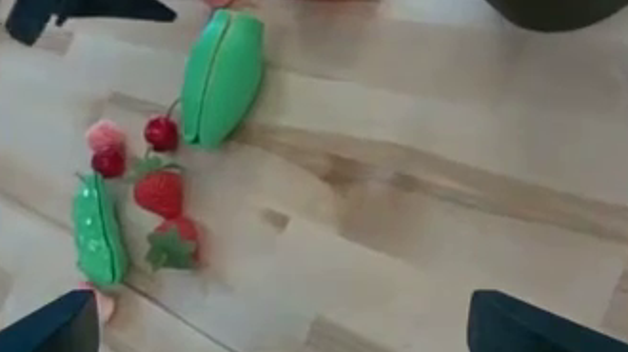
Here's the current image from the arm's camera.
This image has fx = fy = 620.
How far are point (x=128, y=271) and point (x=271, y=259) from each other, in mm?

Roughly 122 mm in a straight line.

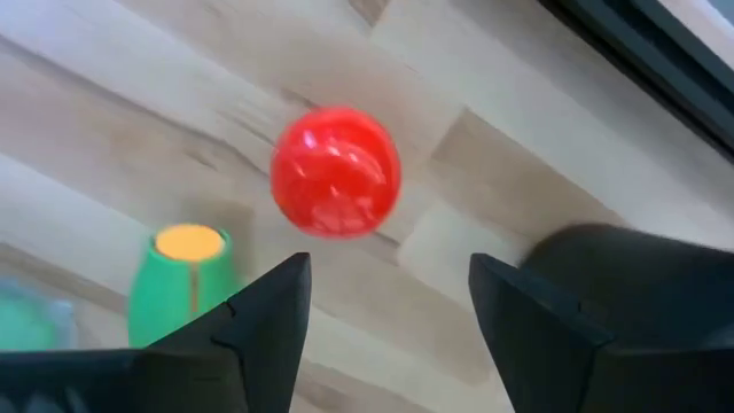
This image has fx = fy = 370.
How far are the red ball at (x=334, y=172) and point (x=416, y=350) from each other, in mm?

Roughly 132 mm in a straight line.

